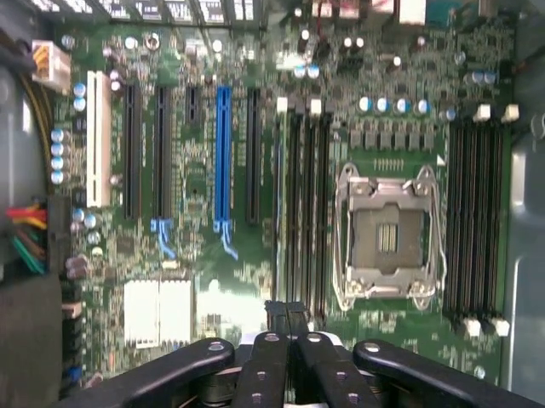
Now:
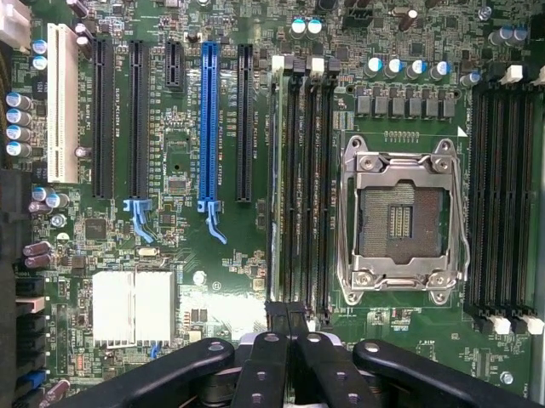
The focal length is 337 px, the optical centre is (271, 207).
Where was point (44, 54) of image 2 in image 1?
[84, 97]
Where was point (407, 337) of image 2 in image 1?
[393, 338]
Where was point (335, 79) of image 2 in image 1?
[331, 117]
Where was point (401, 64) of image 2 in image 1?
[388, 102]
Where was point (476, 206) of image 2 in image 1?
[453, 224]
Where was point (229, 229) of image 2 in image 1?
[240, 244]
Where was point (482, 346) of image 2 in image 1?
[458, 345]
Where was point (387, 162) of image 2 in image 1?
[376, 187]
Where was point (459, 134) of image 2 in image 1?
[438, 162]
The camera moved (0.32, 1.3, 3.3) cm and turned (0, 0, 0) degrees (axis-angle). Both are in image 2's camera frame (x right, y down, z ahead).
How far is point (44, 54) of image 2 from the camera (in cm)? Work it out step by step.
Match in image 1: (84, 97)
Lens distortion: small
Without the rotation = (84, 97) rotated by (0, 0, 0) degrees = (84, 97)
Parallax in y = 97 - 54 = 43 px
Pixels from centre = 97 - 207 = -110 px
Depth = (focal length * move down - pixels from centre * move ahead) / parallax = (337 * 1.3 - (-110) * 3.3) / 43 = (438.1 - (-363)) / 43 = 801.1 / 43 = 18.6 cm
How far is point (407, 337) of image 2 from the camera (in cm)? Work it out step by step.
Match in image 1: (393, 338)
Lens distortion: small
Without the rotation = (393, 338) rotated by (0, 0, 0) degrees = (393, 338)
Parallax in x = 393 - 407 = -14 px
Pixels from centre = 393 - 271 = 122 px
Depth = (focal length * move right - pixels from centre * move ahead) / parallax = (337 * 0.32 - 122 * 3.3) / (-14) = (107.84 - 402.6) / (-14) = -294.76 / (-14) = 21.1 cm
